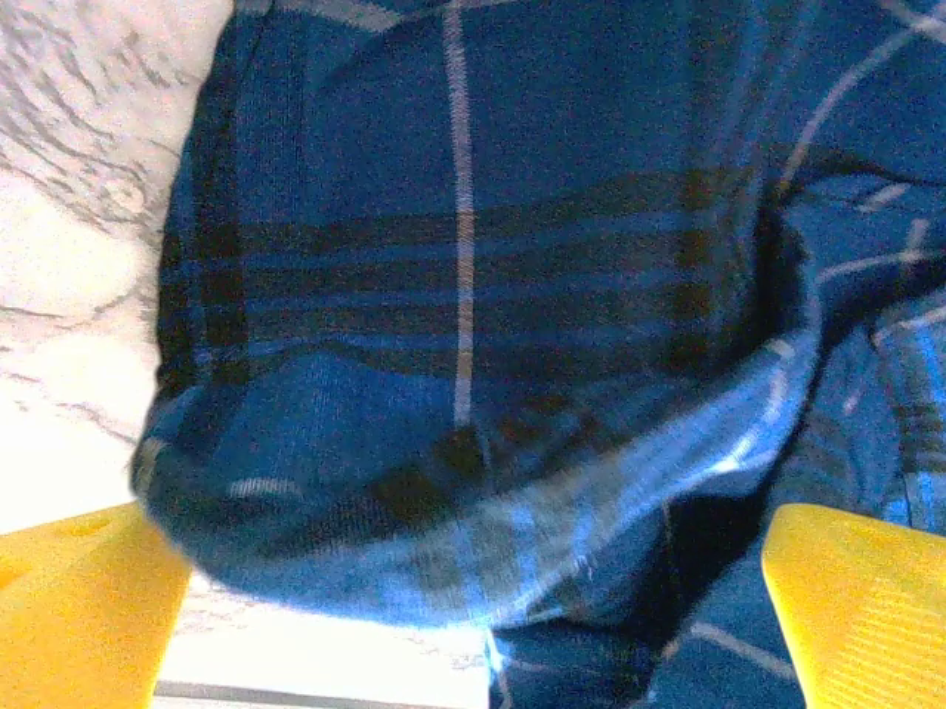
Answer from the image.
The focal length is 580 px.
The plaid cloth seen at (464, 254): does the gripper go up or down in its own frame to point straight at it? Up.
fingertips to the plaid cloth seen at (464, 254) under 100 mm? Yes.
